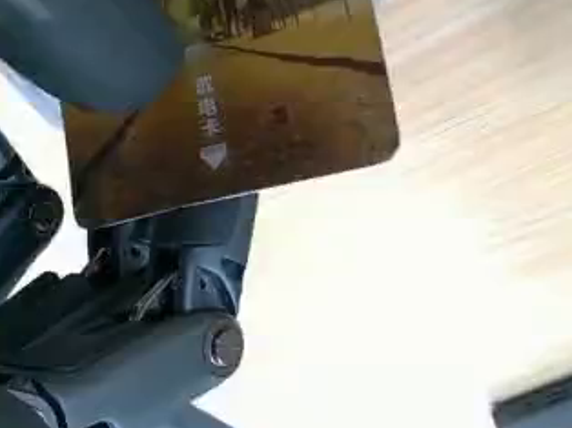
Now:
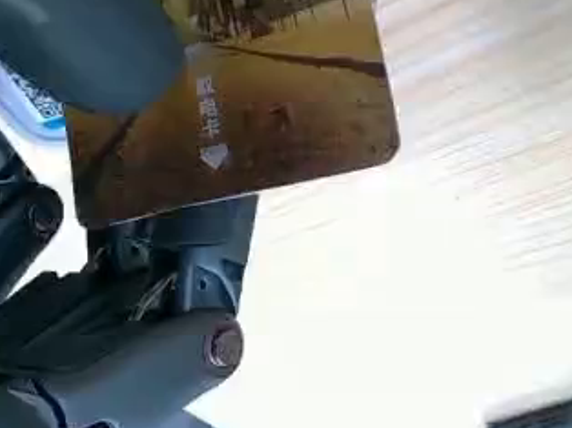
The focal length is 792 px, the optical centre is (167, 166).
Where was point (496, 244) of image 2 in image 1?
[496, 219]
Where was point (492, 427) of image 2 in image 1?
[498, 407]
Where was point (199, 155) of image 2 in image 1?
moved
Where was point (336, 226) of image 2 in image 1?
[342, 208]
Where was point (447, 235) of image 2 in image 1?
[449, 212]
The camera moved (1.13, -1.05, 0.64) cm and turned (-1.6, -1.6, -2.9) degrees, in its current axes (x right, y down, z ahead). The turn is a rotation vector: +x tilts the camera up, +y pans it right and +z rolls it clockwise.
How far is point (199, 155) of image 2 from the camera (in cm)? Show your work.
Match in image 1: it moved, so can't triangulate
Estimated depth ≈ 13.1 cm
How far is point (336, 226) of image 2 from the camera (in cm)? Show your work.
Match in image 1: (342, 208)
Lens distortion: small
With the camera's turn undone = (342, 208) rotated by (1.6, 1.6, 2.9) degrees = (363, 195)
Parallax in y = 195 − 226 = -31 px
Pixels from centre = 195 − 166 = 29 px
Depth = (focal length × move down − pixels from centre × move ahead) / parallax = (792 × (-1.05) − 29 × 0.64) / (-31) = (-831.6 − 18.56) / (-31) = -850.16 / (-31) = 27.4 cm
